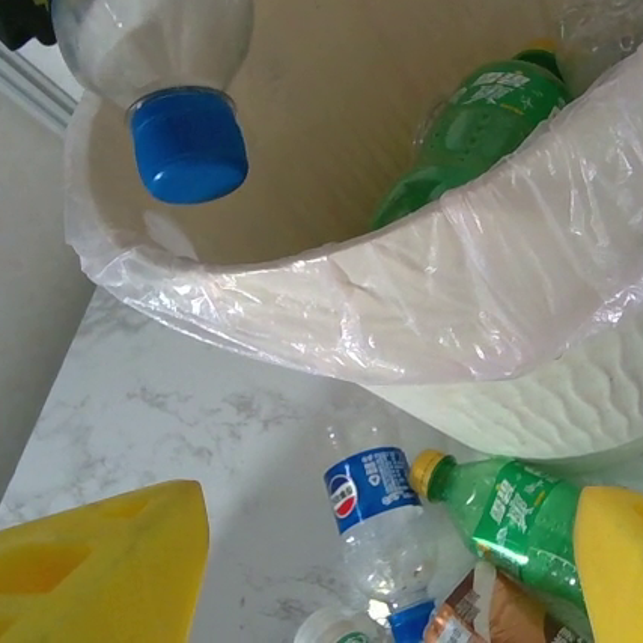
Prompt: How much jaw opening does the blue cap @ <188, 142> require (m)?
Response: 0.029

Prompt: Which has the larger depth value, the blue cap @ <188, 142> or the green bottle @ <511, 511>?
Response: green bottle

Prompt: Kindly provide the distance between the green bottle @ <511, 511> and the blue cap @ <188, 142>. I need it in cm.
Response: 26.2

